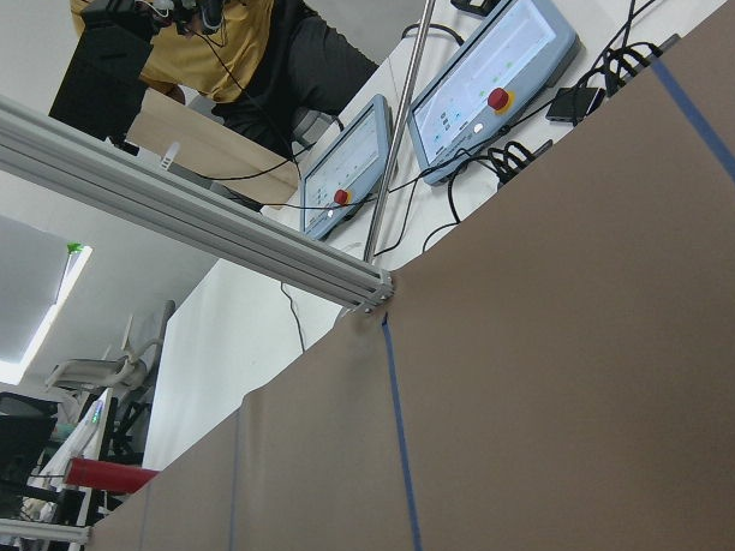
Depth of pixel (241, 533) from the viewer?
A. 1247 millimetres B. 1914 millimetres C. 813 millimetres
C
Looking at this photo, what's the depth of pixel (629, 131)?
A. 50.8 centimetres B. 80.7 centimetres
A
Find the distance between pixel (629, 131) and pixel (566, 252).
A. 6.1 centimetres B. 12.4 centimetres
B
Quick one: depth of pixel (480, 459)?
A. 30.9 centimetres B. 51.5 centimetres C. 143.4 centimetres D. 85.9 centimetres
B
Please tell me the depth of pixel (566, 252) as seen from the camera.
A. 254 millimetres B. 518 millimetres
B
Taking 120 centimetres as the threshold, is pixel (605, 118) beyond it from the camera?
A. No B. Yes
A
